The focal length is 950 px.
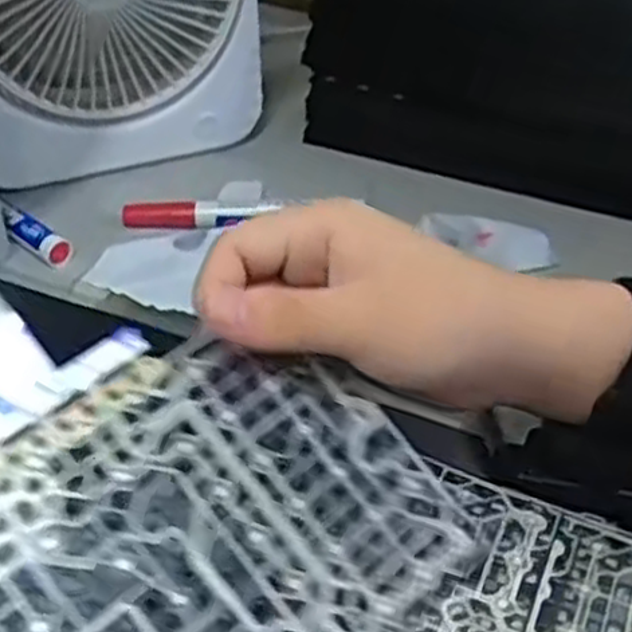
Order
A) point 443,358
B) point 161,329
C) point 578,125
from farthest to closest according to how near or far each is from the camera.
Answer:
point 578,125
point 161,329
point 443,358

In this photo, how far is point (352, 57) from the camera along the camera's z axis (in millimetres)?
609

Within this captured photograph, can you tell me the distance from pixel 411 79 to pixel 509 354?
0.311m

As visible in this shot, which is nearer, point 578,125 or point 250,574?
point 250,574

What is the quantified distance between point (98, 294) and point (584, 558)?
298 mm

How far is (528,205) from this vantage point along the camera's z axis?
0.605m

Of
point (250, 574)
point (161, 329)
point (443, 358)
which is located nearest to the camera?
point (250, 574)

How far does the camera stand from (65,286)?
0.528 meters

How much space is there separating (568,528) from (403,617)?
77 mm

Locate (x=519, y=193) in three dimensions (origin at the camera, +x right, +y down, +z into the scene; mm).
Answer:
(128, -77, 602)

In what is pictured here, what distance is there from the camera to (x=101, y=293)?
1.701 feet

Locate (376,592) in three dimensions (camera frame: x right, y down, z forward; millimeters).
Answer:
(20, 91, 310)

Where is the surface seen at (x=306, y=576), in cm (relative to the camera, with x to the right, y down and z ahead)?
(-0.3, 8.4, 30.4)

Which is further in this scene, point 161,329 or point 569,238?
point 569,238

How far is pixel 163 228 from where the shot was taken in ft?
1.841

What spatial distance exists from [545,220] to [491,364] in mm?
291

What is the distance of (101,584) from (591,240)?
41.4 cm

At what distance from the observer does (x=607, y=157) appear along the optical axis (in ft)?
1.850

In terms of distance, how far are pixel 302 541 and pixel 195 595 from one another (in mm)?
40

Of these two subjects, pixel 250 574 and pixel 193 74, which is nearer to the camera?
pixel 250 574

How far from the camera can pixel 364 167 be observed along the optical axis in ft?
2.101

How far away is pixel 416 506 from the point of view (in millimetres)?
329

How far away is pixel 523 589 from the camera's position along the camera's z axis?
0.323 meters
